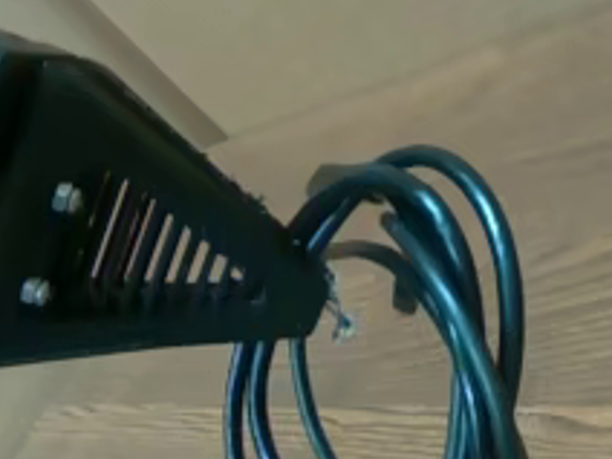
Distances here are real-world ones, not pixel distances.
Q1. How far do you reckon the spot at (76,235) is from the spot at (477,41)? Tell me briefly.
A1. Best guess: 698 mm.

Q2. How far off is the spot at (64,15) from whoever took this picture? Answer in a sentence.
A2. The spot at (64,15) sits about 1117 mm away.

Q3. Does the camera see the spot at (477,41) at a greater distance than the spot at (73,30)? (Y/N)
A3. N.

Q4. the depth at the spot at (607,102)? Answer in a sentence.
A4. It's 658 mm away.

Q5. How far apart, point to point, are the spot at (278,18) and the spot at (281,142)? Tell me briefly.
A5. 148 mm or so.

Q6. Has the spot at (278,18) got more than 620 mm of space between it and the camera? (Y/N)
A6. Y.

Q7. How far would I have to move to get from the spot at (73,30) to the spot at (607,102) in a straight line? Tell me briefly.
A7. Looks like 678 mm.

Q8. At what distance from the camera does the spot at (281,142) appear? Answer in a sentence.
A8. I'd say 1048 mm.

